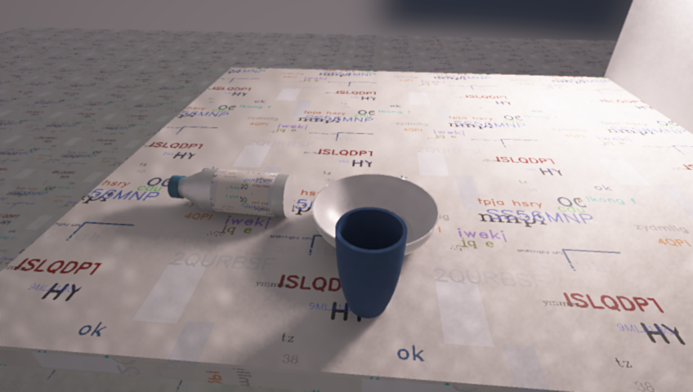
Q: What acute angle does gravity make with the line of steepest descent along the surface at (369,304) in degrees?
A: 11°
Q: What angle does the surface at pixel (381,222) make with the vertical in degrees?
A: 1°
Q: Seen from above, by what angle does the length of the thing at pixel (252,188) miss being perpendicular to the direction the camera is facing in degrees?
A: 8°
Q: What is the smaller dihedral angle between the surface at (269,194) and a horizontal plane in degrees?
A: 55°
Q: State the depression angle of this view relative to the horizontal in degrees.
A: 34°
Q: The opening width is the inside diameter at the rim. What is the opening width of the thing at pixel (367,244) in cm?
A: 5.4 centimetres
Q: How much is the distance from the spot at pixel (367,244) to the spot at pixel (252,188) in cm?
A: 17.1 centimetres
